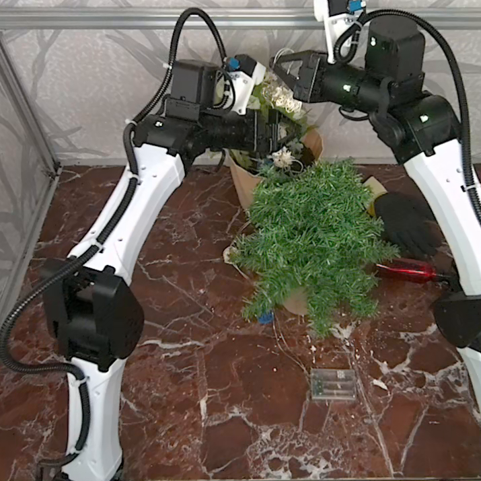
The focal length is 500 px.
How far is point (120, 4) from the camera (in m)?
0.964
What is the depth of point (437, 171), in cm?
57.9
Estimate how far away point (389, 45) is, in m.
0.580
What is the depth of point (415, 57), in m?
0.585
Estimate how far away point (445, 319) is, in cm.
63.0
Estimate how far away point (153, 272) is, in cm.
104.3
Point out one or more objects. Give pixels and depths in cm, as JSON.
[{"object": "small green christmas tree", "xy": [314, 247], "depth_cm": 75.9}]
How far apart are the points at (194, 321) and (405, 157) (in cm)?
55.7
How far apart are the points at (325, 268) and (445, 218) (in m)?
0.201
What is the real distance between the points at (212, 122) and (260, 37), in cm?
36.8
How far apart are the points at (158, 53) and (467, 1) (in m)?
0.628
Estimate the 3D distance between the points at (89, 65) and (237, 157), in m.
0.380
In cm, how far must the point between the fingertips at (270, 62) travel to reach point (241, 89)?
6.6
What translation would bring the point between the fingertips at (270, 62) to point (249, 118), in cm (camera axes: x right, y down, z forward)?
-3.3, 8.0, 2.2
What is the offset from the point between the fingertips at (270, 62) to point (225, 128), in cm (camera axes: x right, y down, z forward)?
-6.8, 9.7, 0.7
